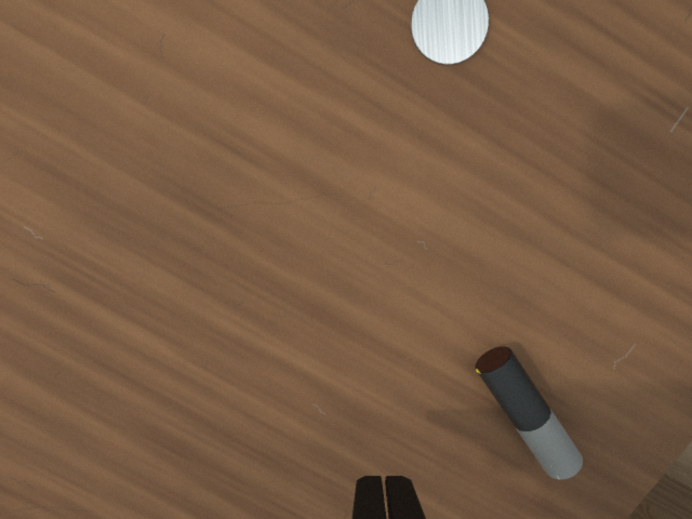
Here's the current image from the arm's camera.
Of pixel (213, 387) and the coin located at (449, 29), the one with the larger depth is pixel (213, 387).
In this image, the depth of pixel (110, 208) is roughly 15.0 cm.
The camera is separated from the battery located at (529, 412) by 14.6 cm.
Measured from the camera, pixel (158, 266) is 15.4 cm away.
Seen from the camera, pixel (528, 190) lies at a depth of 14.6 cm.
